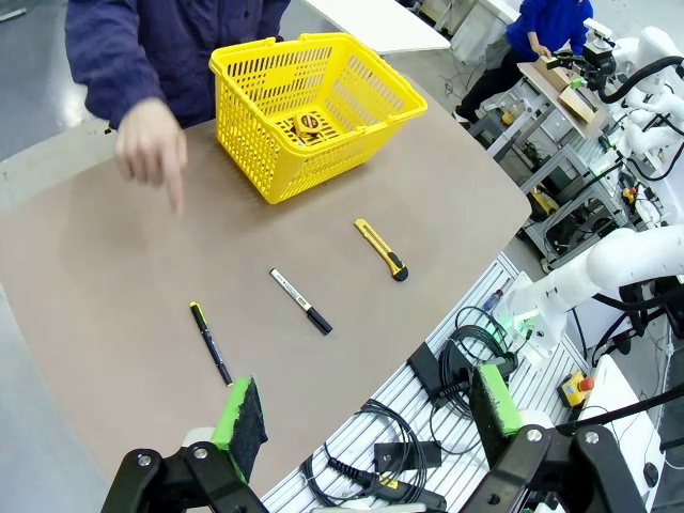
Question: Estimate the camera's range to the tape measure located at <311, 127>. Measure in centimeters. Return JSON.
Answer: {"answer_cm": 79.0}

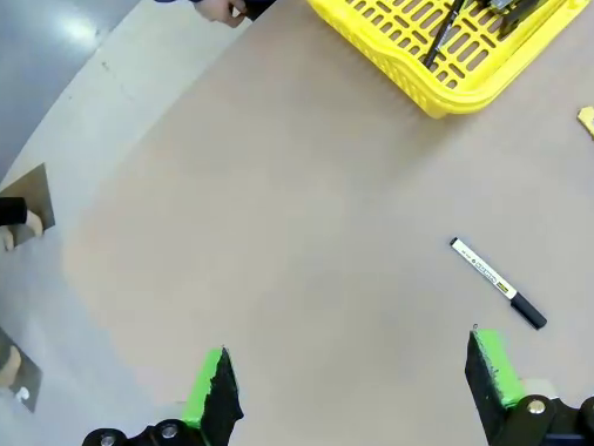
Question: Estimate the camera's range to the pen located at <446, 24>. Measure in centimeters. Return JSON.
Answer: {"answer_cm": 40.6}

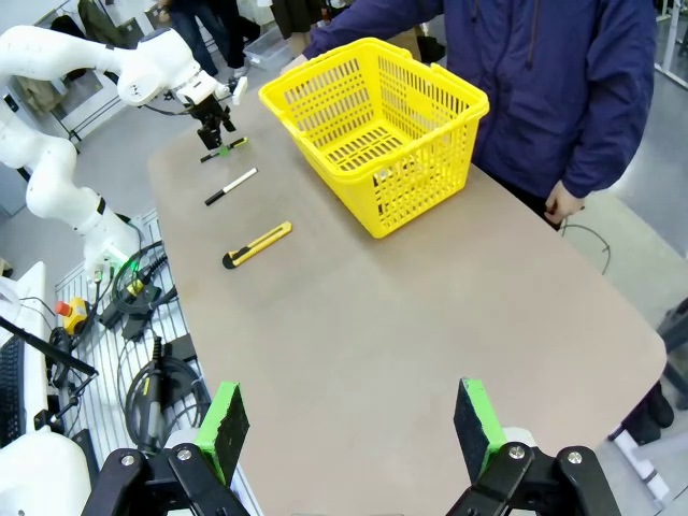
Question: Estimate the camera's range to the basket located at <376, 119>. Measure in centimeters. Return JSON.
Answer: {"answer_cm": 80.0}

